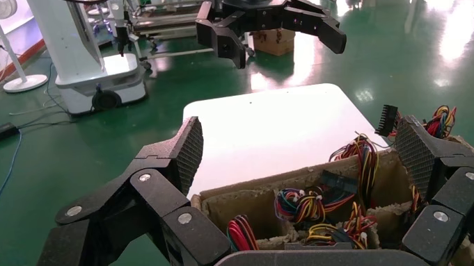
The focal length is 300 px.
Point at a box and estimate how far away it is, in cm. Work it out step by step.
Position in the image: (273, 41)
Endpoints: (253, 42), (294, 42)
Size in pixels = 294 - 253 = 41 px
True size: about 46.5 cm
Depth = focal length * true size / size in pixels = 300 * 46.5 / 41 = 340.2 cm
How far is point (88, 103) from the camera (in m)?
2.411
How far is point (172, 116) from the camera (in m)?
2.394
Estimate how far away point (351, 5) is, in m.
4.755
